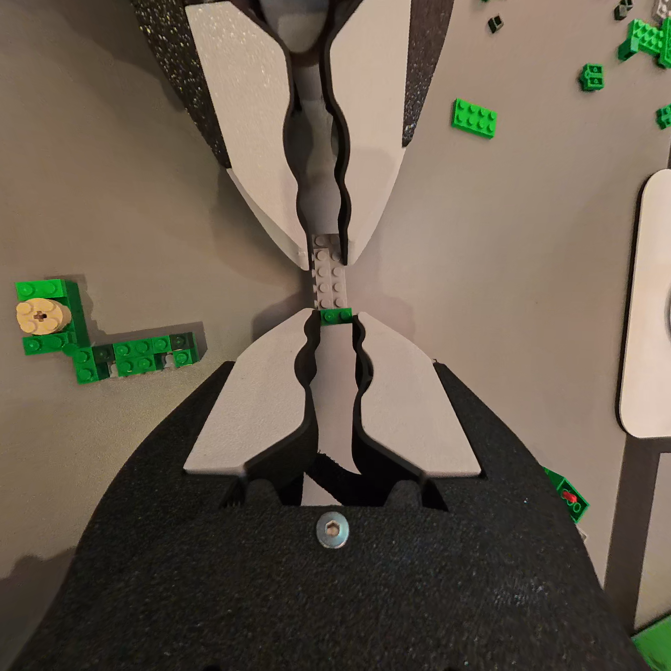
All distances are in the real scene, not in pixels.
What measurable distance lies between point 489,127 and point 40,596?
37.2 cm

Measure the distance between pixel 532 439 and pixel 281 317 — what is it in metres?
0.21

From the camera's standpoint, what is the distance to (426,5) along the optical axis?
8.6 centimetres

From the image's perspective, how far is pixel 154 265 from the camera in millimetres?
147

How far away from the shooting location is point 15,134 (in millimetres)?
130

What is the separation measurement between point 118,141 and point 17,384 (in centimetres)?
12.8

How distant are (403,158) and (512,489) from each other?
0.19 m

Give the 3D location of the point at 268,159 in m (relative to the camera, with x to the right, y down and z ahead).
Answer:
(-0.025, -0.066, 0.106)

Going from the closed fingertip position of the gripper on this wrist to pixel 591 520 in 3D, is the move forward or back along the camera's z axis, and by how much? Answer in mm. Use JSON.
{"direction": "forward", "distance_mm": 96}

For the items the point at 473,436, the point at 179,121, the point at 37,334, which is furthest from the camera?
the point at 179,121

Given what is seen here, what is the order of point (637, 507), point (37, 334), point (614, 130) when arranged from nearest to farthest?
point (37, 334) < point (614, 130) < point (637, 507)

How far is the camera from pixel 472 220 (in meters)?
0.19

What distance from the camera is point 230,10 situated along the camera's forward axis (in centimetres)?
8.1

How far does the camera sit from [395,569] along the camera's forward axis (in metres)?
0.04

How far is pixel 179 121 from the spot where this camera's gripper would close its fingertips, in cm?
13.0

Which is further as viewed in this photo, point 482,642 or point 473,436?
point 473,436

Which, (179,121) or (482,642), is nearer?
(482,642)

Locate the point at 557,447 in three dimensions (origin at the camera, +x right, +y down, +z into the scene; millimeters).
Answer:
(178, 89, 225)

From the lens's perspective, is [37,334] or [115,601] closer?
[115,601]

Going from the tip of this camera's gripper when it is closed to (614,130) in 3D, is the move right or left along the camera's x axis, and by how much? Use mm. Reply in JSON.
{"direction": "right", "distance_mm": 220}

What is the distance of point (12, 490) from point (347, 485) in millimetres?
171

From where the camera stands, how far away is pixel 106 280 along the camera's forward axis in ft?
0.47

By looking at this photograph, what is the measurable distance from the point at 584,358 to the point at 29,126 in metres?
0.38

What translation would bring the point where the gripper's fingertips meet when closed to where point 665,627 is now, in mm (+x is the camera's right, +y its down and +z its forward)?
(302, 277, 114)

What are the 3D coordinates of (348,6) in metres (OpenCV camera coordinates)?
(0.004, -0.100, 0.086)

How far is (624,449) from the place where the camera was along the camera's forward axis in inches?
9.65

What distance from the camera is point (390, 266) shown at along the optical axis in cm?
18.1
